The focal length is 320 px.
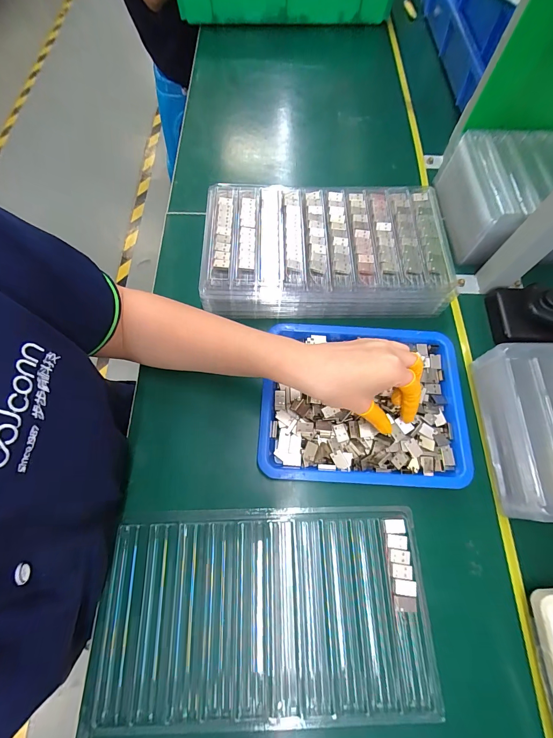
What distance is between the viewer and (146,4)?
2.915 ft

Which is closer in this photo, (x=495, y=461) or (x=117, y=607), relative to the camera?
(x=117, y=607)

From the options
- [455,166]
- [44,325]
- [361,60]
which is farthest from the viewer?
[361,60]

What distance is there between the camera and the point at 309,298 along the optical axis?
14.92 inches

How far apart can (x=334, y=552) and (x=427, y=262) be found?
1.102ft

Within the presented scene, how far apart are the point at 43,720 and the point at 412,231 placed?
1.380m

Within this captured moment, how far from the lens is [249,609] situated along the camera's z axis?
303 millimetres

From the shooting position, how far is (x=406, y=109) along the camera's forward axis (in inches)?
22.40

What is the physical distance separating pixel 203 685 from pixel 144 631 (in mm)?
69

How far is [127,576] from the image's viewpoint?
1.004 ft

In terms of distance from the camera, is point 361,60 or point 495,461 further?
point 361,60

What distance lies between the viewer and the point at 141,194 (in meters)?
1.541

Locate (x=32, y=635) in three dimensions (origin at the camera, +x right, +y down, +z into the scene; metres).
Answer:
(-0.146, 0.159, 0.193)

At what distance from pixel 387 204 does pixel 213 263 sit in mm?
235

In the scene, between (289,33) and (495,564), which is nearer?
(495,564)

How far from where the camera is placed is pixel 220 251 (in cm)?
37.7

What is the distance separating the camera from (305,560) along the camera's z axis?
1.040ft

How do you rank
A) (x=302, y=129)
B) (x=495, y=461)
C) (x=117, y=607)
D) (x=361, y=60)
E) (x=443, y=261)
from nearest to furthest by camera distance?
(x=117, y=607)
(x=495, y=461)
(x=443, y=261)
(x=302, y=129)
(x=361, y=60)

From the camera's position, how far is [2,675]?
180 mm

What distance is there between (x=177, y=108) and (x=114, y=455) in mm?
1379

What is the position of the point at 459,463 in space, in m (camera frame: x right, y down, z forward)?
(0.190, 0.098, 0.334)

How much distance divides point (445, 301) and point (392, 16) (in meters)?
0.685

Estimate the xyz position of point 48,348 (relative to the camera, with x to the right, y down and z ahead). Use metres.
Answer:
(-0.150, -0.013, 0.211)
